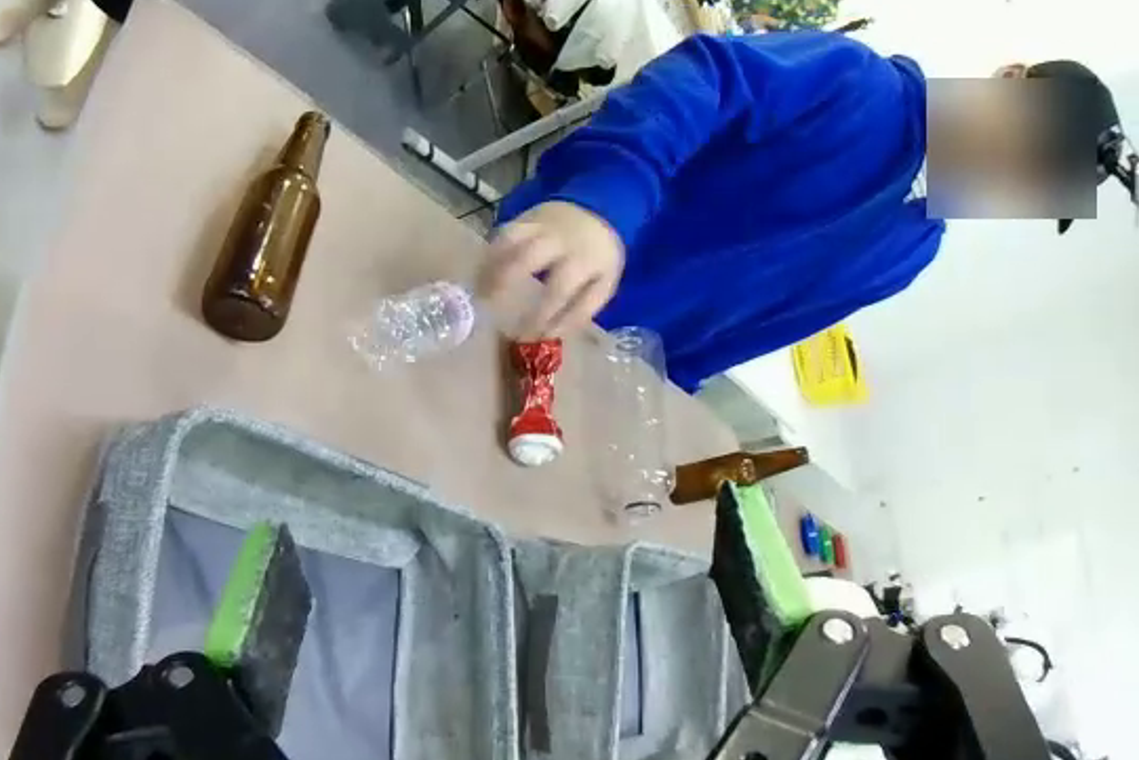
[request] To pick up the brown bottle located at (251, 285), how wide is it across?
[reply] 52 mm.
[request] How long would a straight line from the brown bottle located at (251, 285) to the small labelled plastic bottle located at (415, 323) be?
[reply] 163 mm.
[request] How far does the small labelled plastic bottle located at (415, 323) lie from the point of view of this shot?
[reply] 581 mm.
